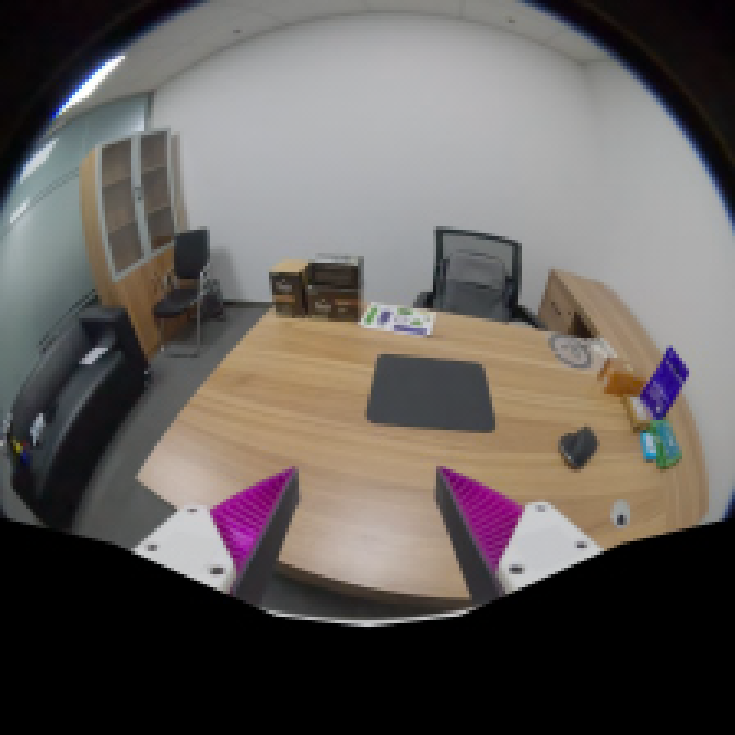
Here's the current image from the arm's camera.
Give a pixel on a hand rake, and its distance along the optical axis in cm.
I can't see the hand rake here.
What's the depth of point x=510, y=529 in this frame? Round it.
Around 9 centimetres.
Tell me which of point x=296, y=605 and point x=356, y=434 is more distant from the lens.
point x=296, y=605
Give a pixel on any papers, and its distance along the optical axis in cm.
x=398, y=319, 82 centimetres
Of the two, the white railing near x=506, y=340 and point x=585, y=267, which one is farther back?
I can't spot any white railing.
